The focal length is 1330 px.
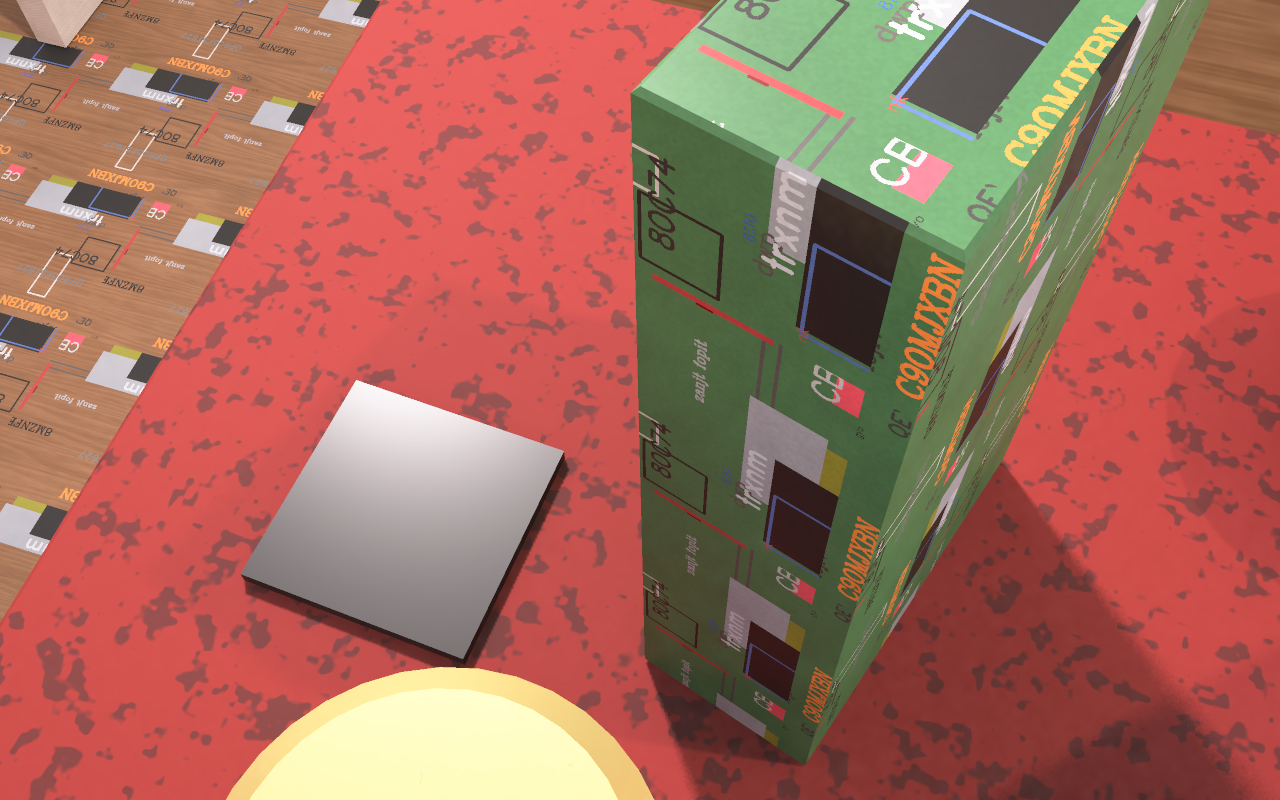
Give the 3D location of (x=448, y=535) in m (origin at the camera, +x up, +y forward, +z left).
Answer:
(-0.031, 0.306, 0.044)

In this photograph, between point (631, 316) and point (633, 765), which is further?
point (631, 316)

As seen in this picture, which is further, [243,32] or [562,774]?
[243,32]

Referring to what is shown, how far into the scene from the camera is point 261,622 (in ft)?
0.982

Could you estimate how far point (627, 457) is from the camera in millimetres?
321

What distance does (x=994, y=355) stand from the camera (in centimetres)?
19.4

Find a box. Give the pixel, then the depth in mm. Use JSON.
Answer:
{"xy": [856, 306], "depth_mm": 149}

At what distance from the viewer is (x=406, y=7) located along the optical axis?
40.4 cm

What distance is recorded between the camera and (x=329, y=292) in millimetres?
348

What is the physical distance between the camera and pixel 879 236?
0.138 metres

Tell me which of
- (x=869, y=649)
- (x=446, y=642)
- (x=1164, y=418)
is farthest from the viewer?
(x=1164, y=418)

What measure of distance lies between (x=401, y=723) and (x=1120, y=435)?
0.226m

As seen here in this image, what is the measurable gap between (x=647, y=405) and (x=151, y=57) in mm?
1542

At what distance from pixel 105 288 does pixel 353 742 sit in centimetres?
136.0

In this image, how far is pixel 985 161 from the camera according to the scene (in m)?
0.139

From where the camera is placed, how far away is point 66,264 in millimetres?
1409

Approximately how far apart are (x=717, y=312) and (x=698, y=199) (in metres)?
0.020

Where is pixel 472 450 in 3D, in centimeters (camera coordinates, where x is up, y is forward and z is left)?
(-1.2, 31.8, 4.0)
